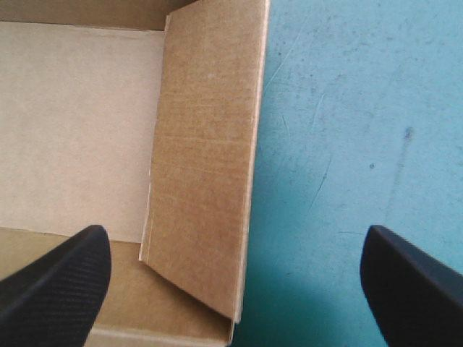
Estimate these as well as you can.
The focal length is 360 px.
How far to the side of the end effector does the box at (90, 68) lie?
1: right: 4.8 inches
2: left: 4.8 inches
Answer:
2
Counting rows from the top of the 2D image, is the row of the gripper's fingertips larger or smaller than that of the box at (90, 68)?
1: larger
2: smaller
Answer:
1
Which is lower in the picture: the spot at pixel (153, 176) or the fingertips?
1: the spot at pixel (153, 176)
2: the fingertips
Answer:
2
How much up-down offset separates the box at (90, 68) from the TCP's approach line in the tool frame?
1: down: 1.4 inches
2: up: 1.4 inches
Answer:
2
